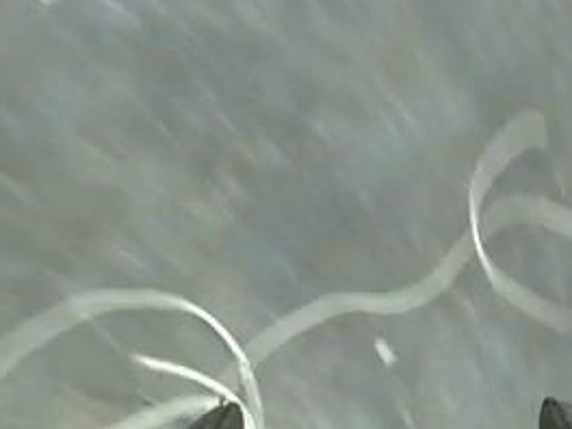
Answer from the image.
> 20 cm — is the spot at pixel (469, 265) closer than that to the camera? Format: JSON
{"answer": false}
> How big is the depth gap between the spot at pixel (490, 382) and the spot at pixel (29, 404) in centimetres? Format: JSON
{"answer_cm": 9.5}
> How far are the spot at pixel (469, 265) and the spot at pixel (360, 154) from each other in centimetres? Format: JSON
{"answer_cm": 7.7}
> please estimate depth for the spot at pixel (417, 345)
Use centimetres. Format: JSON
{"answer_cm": 38.6}
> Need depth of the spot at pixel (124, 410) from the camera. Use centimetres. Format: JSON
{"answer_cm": 31.8}
